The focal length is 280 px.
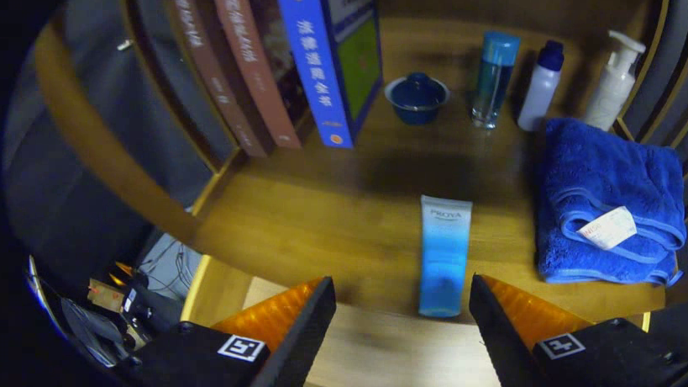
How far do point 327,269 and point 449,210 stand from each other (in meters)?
0.124

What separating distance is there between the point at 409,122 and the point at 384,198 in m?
0.120

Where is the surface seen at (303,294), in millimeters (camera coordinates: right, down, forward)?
(-23, 59, 133)

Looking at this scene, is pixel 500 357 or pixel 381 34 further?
pixel 381 34

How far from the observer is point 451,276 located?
0.192 meters

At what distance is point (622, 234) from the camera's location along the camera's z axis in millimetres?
117

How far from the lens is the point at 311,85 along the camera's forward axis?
24.4cm

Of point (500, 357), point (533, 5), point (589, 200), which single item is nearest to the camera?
point (500, 357)

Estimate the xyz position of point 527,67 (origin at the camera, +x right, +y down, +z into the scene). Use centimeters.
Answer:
(23.2, -19.1, 26.6)

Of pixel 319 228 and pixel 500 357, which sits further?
pixel 319 228

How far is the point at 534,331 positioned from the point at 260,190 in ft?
0.950

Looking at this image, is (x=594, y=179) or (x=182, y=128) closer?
(x=594, y=179)

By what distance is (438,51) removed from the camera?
30.2 centimetres

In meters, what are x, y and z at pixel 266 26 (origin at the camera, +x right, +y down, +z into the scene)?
(-0.081, -0.167, 0.199)

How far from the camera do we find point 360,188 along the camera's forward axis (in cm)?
28.0

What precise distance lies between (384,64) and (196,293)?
0.411 m

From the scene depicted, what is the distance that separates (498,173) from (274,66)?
0.261 m

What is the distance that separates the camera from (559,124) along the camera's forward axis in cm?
19.2

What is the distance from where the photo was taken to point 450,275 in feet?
0.631

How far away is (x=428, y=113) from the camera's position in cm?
28.3

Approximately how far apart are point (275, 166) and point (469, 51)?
0.298 m

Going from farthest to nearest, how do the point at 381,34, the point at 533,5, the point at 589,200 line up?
the point at 381,34 → the point at 533,5 → the point at 589,200

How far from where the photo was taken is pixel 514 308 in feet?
0.308
